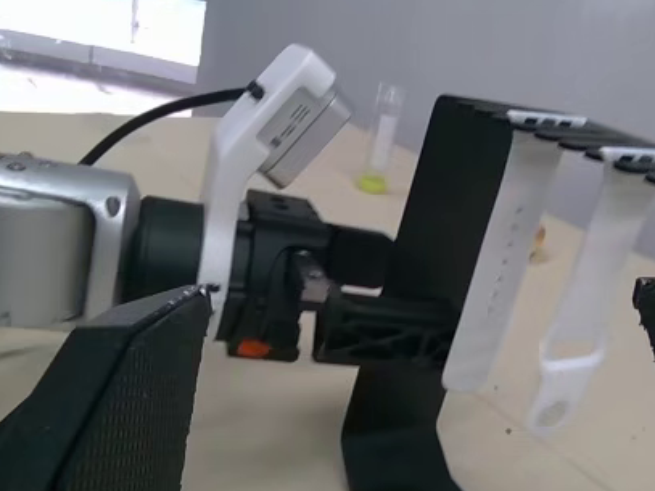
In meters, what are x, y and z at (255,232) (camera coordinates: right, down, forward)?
(-0.026, -0.005, 0.228)

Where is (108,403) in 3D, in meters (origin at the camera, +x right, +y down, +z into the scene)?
(-0.023, 0.016, 0.067)

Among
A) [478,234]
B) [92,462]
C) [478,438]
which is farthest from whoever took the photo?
[478,438]

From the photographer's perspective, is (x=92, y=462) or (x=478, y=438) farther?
(x=478, y=438)

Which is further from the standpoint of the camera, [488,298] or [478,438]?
[478,438]

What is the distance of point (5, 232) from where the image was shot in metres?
0.202

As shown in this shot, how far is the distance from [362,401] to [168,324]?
0.207 meters

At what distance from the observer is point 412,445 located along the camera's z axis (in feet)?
0.954

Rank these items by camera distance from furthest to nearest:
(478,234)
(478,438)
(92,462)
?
(478,438)
(478,234)
(92,462)

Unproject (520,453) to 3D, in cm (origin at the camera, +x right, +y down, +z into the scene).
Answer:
(9.8, 10.6, 32.0)

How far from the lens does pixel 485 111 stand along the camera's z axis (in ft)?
0.678

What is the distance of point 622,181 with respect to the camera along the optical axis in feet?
0.591

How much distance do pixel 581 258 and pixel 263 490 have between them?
159mm

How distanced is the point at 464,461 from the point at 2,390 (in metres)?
0.216

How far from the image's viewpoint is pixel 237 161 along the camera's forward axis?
0.214 metres

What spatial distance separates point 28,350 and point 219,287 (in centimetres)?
15.0

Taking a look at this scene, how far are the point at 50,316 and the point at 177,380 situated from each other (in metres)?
0.149

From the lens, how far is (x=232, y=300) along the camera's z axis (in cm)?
22.9

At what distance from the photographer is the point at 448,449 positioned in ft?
1.025

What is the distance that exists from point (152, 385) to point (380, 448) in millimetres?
227

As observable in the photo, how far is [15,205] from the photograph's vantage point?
0.657ft

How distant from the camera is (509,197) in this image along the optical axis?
204 millimetres
